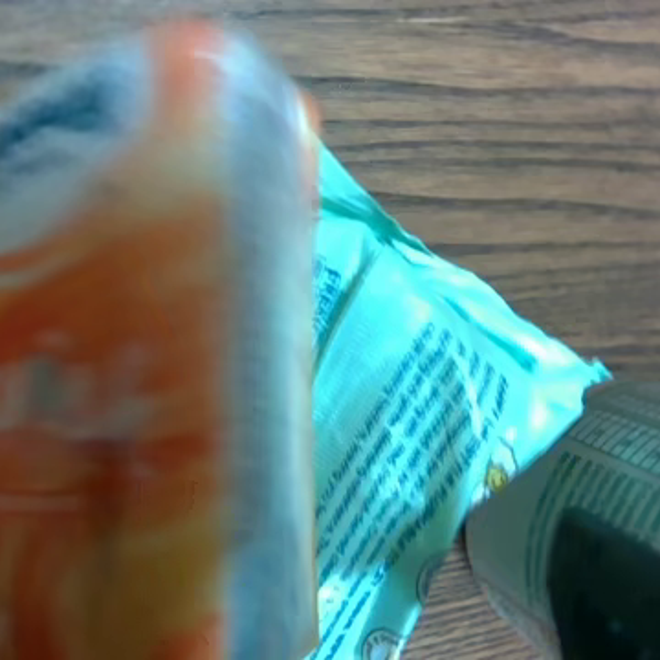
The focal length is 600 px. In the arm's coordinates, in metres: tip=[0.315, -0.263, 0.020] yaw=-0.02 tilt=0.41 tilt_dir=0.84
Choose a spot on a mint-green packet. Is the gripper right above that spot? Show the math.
Mint-green packet: at (450, 385)
Going straight down, the gripper lands at: (212, 476)
Gap right in the picture ~ 0.028 m
Gap up in the picture ~ 0.027 m
Picture right, in the arm's axes = (cos(yaw), sin(yaw)) = (cos(-0.02), sin(-0.02)) = (1.000, -0.020)
Picture up, in the arm's axes = (-sin(yaw), cos(yaw)) = (0.020, 1.000)
Move = gap right * picture right + gap up * picture up = 0.028 * (1.000, -0.020) + 0.027 * (0.020, 1.000) = (0.029, 0.026) m
Goal = tip + move = (0.315, -0.263) + (0.029, 0.026) = (0.344, -0.237) m
Length of the move = sqrt(0.029**2 + 0.026**2) = 0.039 m
Lined up (within 0.02 m)? 0.039 >= 0.02, so no
